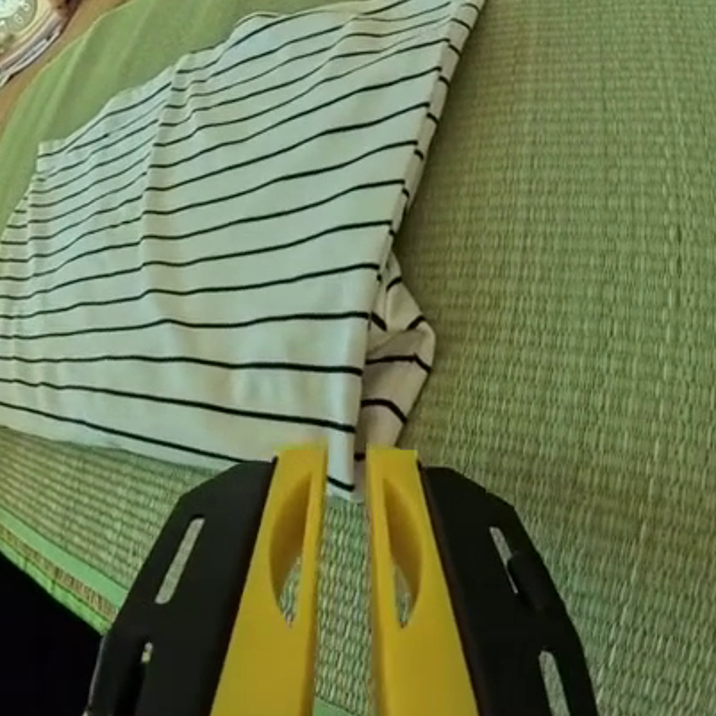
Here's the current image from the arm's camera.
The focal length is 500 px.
How much extra distance from the camera does the point at (36,484) have compared with the point at (302,243)?

3 inches.

Q: distance between the point at (434,397) and the point at (445,297)?

2 inches.

which one closer to camera, the point at (688,308) or the point at (445,297)?

The point at (688,308).

